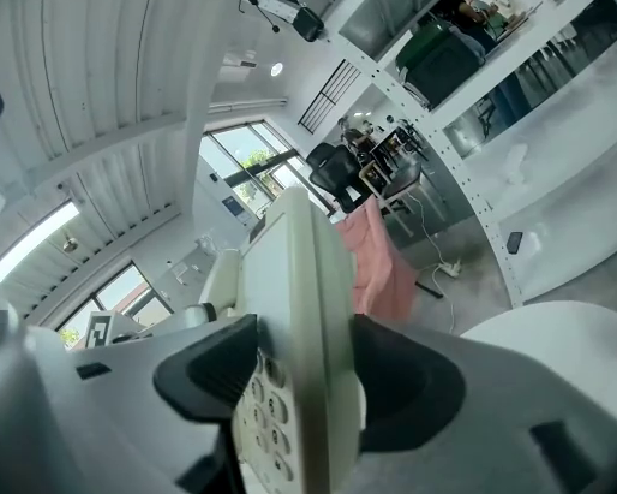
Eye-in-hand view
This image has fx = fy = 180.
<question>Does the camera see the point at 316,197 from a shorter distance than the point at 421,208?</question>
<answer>no</answer>
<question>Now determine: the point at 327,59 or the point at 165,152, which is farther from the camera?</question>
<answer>the point at 327,59</answer>
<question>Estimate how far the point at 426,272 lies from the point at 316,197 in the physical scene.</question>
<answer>4.82m</answer>
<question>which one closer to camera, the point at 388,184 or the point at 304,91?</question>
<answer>the point at 388,184</answer>
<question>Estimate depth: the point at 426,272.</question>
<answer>1.34m</answer>
